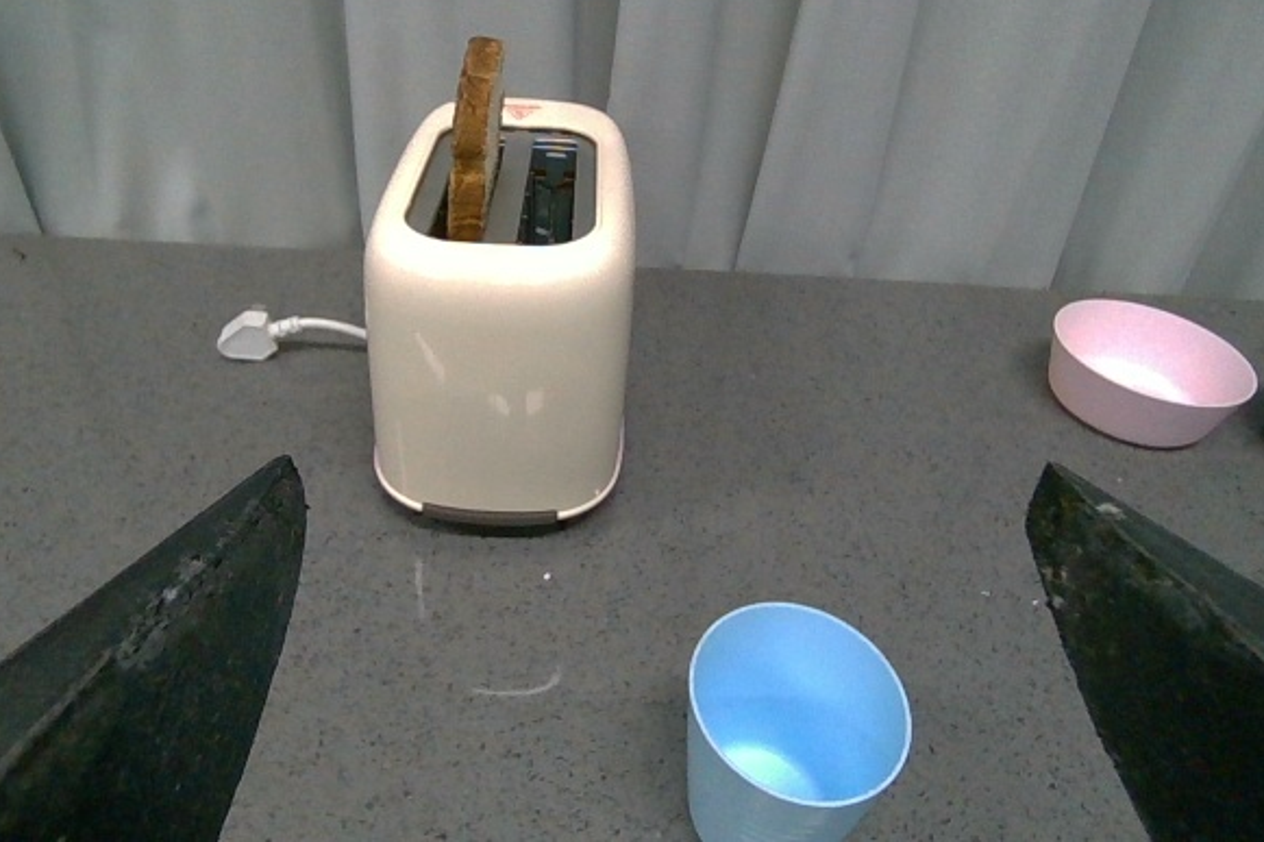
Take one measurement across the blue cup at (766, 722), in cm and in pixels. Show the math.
Real span ~ 7.8 cm
Endpoints: (688, 722), (910, 722)
Span in the image = 910 - 688 = 222 px
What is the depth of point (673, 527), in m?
0.474
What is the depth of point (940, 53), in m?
0.623
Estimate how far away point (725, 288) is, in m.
0.692
